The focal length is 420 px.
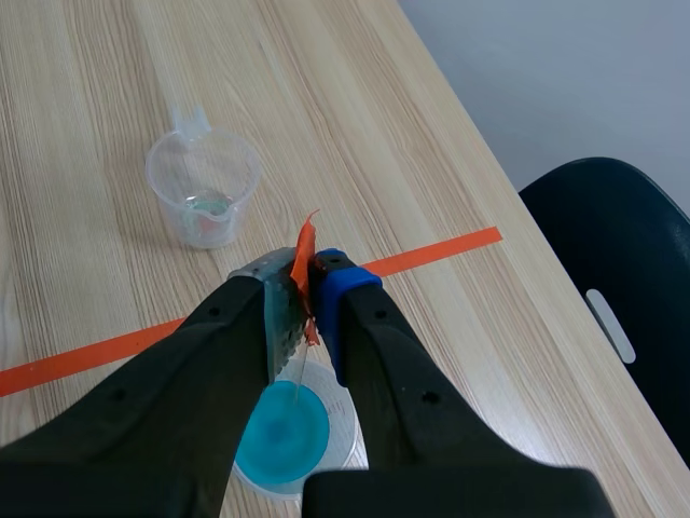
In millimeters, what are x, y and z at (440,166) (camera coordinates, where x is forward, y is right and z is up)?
(550, 116, 117)

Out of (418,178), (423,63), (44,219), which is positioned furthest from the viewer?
(423,63)

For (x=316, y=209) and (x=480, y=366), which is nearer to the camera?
(x=480, y=366)

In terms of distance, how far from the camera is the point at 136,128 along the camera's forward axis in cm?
46.4

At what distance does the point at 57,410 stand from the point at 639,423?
22.54 inches

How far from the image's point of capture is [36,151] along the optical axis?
0.424 m

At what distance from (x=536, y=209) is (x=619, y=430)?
0.987 ft

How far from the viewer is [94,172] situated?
1.410ft

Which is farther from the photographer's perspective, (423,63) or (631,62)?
(631,62)

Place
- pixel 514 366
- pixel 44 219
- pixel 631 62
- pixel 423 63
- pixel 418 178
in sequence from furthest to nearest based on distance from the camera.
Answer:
pixel 631 62 → pixel 423 63 → pixel 418 178 → pixel 514 366 → pixel 44 219

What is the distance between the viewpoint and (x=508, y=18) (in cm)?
82.6

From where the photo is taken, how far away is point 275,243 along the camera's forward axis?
44.6 centimetres

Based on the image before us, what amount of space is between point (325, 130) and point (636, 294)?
454 millimetres

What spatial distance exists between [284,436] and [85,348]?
186 millimetres

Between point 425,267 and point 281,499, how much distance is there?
0.271m

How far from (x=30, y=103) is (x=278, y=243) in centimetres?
30.6

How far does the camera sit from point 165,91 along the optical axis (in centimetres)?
49.5

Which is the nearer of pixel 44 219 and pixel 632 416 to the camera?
pixel 44 219

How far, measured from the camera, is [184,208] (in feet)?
1.114

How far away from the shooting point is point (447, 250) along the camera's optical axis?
0.497 metres

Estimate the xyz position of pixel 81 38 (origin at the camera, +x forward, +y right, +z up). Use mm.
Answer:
(497, -323, 261)

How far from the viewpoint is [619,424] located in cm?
45.4

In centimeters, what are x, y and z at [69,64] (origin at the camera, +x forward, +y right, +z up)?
(47.8, -32.4, 22.1)
